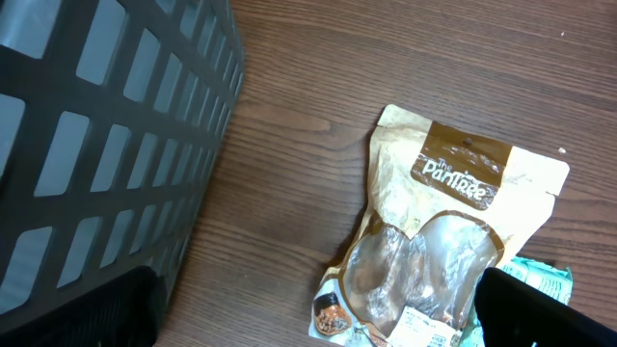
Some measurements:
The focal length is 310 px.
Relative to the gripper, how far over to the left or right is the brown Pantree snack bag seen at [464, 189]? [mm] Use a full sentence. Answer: The arm's lateral step to align the jaws with the brown Pantree snack bag seen at [464, 189] is 130 millimetres right.
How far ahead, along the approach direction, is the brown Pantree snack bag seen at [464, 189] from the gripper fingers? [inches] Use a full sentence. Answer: To be level with the brown Pantree snack bag seen at [464, 189], the gripper must still advance 6.3 inches.
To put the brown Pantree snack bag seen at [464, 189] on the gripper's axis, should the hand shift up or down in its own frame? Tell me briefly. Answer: You'd move down.
